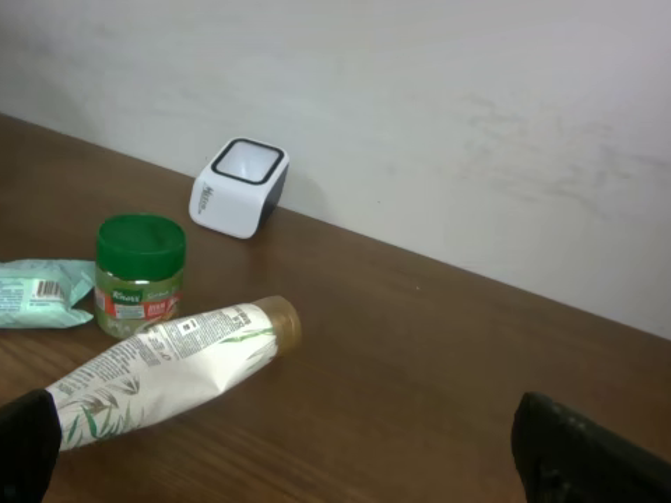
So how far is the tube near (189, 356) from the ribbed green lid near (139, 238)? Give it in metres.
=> 0.097
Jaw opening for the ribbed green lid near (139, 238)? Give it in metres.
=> 0.061
